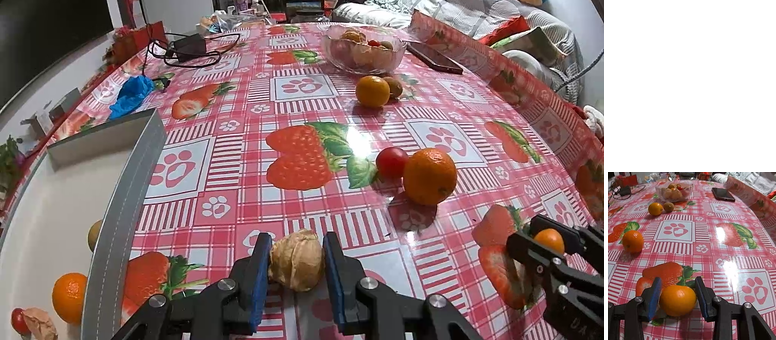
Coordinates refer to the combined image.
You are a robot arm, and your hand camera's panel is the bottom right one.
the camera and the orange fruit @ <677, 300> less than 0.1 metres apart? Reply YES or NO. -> YES.
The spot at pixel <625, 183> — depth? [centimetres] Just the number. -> 160
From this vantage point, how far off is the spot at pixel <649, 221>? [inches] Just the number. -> 9
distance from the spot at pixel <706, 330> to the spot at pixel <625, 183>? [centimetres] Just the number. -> 280
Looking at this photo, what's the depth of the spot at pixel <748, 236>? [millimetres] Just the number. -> 195
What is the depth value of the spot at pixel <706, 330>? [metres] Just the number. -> 0.09
